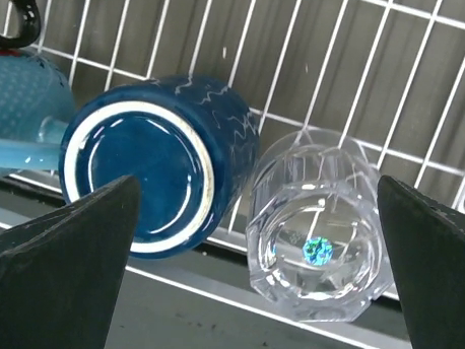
From the viewpoint of someone facing the lens, which side is the dark navy mug at pixel [179, 132] on when compared to the light teal mug at pixel [9, 109], right or left?

left

If the light teal mug at pixel [9, 109] stays put and the dark navy mug at pixel [179, 132] is nudged so they touch, which way is the dark navy mug at pixel [179, 132] nudged, right or left, as the camera sees it?

left

